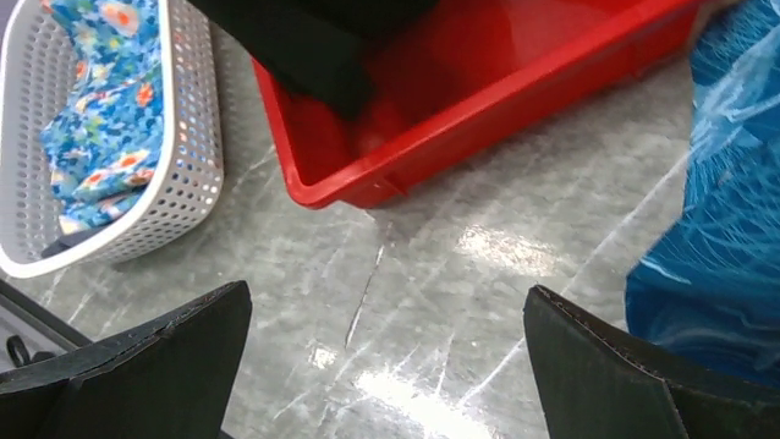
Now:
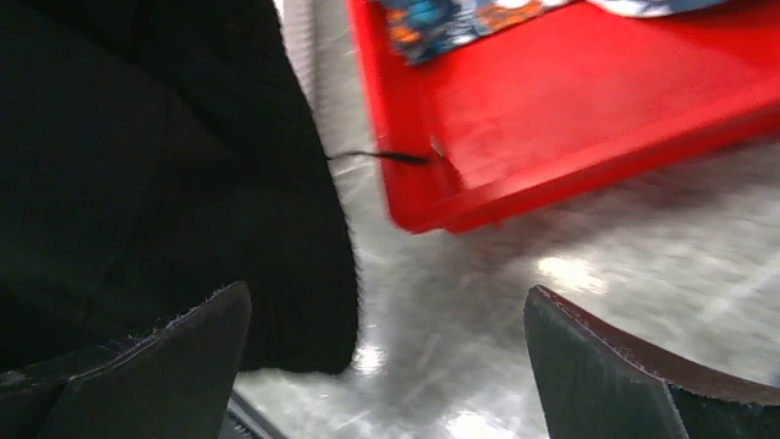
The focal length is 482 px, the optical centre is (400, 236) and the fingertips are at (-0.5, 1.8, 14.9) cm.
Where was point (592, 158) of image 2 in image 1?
[481, 103]
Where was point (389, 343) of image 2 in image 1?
[316, 324]
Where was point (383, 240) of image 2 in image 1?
[299, 225]
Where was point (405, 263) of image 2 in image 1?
[322, 245]
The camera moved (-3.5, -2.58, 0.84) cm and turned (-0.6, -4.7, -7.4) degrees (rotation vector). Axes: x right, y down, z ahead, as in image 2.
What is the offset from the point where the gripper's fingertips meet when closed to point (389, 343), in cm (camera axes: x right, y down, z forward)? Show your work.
In image 1: (316, 324)
Lens distortion: small
Corrected for the turn = (316, 324) rotated by (0.6, 4.7, 7.4) degrees = (346, 309)
Shift in x = 346 - 389 = -43 px
Pixels from centre = 346 - 400 = -54 px
Depth = (focal length · move right - pixels from centre · move ahead) / shift = (482 · (-3.5) - (-54) · 0.84) / (-43) = (-1687 - (-45.36)) / (-43) = -1641.64 / (-43) = 38.2 cm
Right of the camera = (x - centre x) · depth / focal length = (389 - 400) · 38.2 / 482 = -0.9 cm
Down from the camera = (y - centre y) · depth / focal length = (343 - 236) · 38.2 / 482 = 8.5 cm
From the fingertips = (right, down, depth) - fingertips = (-0.9, 8.5, 38.2) - (-0.5, 1.8, 14.9) = (-0.4, 6.7, 23.3) cm
Would the fingertips close on that exact spot? no
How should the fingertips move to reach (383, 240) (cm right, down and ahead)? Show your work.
In image 1: (299, 225)
Lens distortion: small
Corrected for the turn = (299, 225) rotated by (0.6, 4.7, 7.4) degrees = (342, 210)
Shift in x = 342 - 383 = -41 px
Pixels from centre = 342 - 400 = -58 px
Depth = (focal length · move right - pixels from centre · move ahead) / shift = (482 · (-3.5) - (-58) · 0.84) / (-41) = (-1687 - (-48.72)) / (-41) = -1638.28 / (-41) = 40.0 cm
Right of the camera = (x - centre x) · depth / focal length = (383 - 400) · 40.0 / 482 = -1.4 cm
Down from the camera = (y - centre y) · depth / focal length = (240 - 236) · 40.0 / 482 = 0.3 cm
From the fingertips = (right, down, depth) - fingertips = (-1.4, 0.3, 40.0) - (-0.5, 1.8, 14.9) = (-0.9, -1.5, 25.1) cm
Would the fingertips close on that exact spot? no
